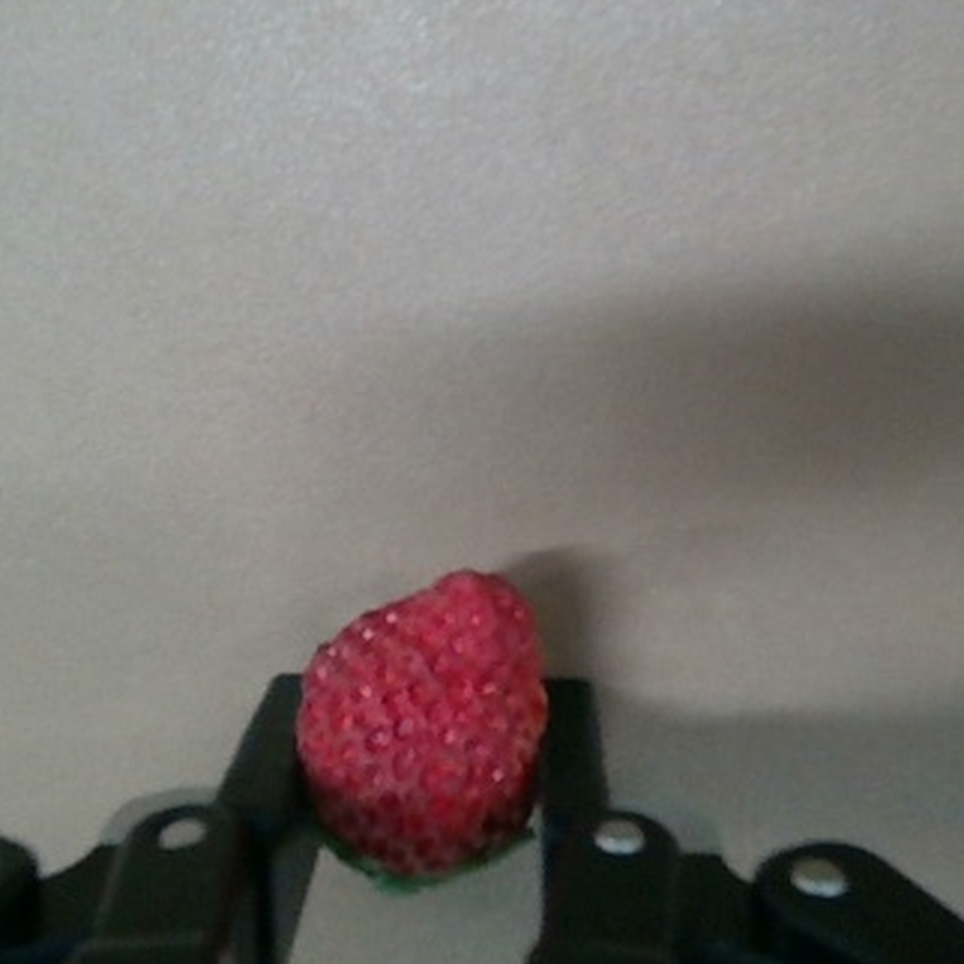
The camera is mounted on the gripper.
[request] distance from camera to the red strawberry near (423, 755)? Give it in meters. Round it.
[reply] 0.13m
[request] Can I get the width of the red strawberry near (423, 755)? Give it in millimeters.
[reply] 29mm
